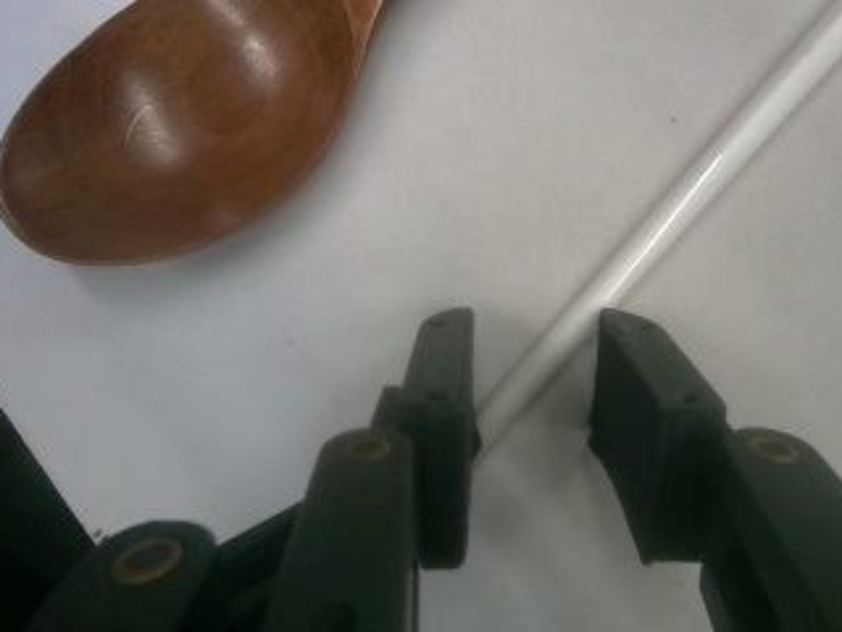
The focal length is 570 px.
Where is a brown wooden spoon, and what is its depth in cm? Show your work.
Location: (174, 125)
Opposite edges: (6, 131), (332, 131)
Span in pixels = 332 - 6 = 326 px
Physical span ≈ 5.1 cm
Depth = focal length * physical span / span in pixels = 570 * 5.1 / 326 = 8.9 cm
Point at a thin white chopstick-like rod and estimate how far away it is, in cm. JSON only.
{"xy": [606, 296], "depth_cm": 11.1}
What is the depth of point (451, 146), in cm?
10.9
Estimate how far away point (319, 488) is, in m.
0.058
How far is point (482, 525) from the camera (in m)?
0.113
